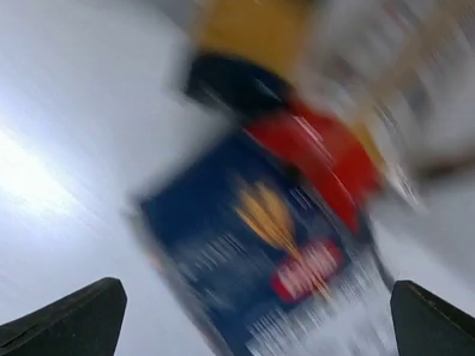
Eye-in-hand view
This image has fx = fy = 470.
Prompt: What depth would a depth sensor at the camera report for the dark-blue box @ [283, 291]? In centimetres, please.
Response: 30.3 cm.

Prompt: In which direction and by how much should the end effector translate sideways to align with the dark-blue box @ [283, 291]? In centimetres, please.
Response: 1.1 cm to the right.

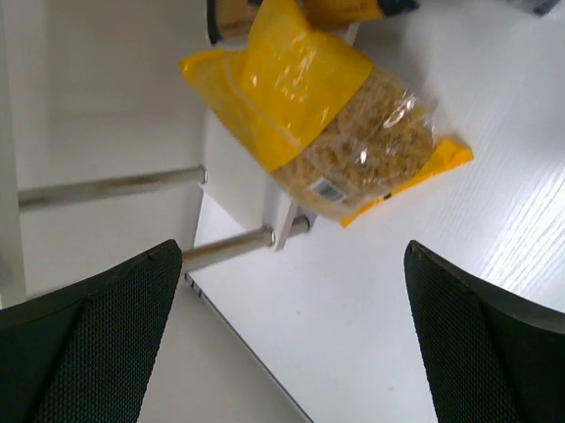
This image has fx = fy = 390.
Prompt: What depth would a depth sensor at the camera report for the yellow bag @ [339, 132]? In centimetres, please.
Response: 36.9 cm.

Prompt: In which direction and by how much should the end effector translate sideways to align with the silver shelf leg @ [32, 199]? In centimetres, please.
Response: 29.3 cm to the left.

